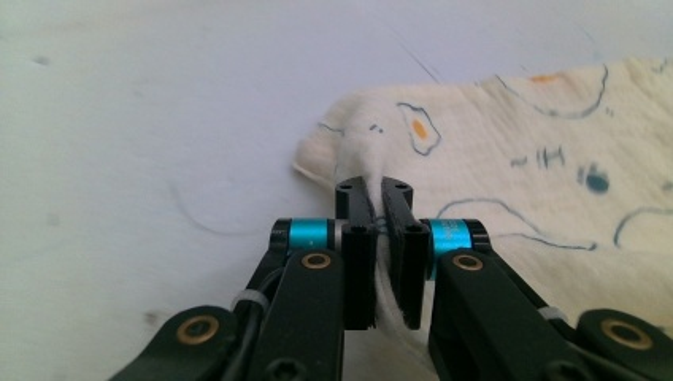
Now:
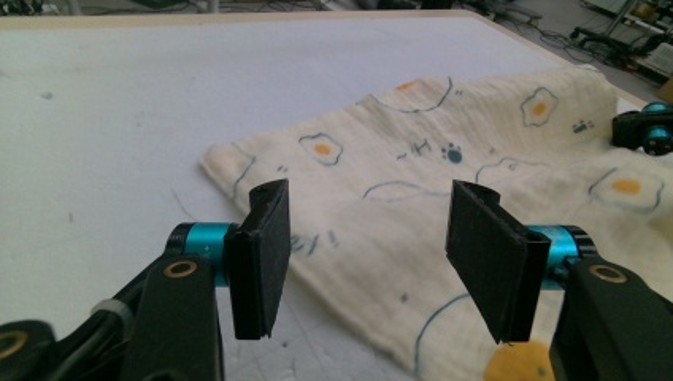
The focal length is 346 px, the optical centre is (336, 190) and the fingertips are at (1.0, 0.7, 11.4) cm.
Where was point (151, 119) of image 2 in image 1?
[153, 87]
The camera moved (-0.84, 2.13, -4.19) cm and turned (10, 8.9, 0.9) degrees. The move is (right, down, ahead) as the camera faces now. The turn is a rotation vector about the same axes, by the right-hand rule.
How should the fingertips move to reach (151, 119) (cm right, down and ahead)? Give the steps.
In image 1: (153, 87)
Lens distortion: small
With the camera's turn undone = (153, 87) rotated by (-10, -8.9, -0.9) degrees = (85, 147)
Parallax in x = 85 - 151 = -66 px
Pixels from centre = 85 - 336 = -251 px
Depth = (focal length × move right - pixels from centre × move ahead) / parallax = (346 × (-0.84) - (-251) × (-4.19)) / (-66) = (-290.64 - 1051.69) / (-66) = -1342.33 / (-66) = 20.3 cm
Right of the camera = (x - centre x) × depth / focal length = (151 - 336) × 20.3 / 346 = -10.9 cm
Down from the camera = (y - centre y) × depth / focal length = (119 - 190) × 20.3 / 346 = -4.2 cm
From the fingertips = (right, down, depth) - fingertips = (-10.9, -4.2, 20.3) - (1.0, 0.7, 11.4) = (-11.9, -4.9, 8.9) cm
Is that point where the fingertips would close? no
